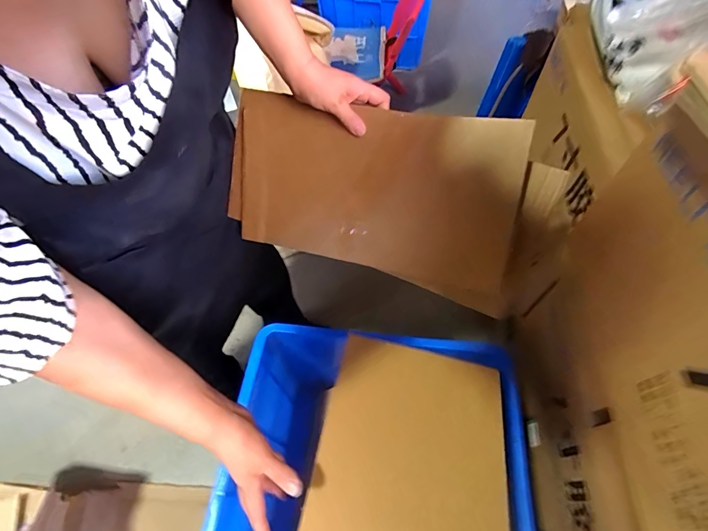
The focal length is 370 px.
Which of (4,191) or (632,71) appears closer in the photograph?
(4,191)

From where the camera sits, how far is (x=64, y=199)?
0.26 metres

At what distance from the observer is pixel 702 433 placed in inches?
9.37

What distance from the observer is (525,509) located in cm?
56.5

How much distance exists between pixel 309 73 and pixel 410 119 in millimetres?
138

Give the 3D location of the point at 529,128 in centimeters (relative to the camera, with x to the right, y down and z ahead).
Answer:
(19.3, -15.1, 41.0)

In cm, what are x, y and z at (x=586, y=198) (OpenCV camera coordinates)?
(35.0, -10.1, 56.1)

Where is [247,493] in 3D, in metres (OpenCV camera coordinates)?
(-0.121, 0.259, 0.422)

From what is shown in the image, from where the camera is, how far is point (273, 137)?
0.57 m

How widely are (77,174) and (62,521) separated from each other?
88.4cm

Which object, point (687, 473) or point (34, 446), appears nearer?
point (687, 473)

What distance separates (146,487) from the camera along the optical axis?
942mm

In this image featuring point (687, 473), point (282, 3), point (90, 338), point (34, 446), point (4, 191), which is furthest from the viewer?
point (34, 446)

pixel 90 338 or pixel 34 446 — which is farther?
pixel 34 446

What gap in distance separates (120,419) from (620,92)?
1.38m

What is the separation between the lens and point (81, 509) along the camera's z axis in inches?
32.16

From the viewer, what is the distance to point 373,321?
3.764ft

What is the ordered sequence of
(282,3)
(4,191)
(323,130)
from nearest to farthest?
1. (4,191)
2. (282,3)
3. (323,130)

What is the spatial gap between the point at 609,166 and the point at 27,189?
2.038 feet

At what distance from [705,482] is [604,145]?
446mm

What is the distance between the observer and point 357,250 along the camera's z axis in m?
0.54

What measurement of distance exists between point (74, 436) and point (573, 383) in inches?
48.67

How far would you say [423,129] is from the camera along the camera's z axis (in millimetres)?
472
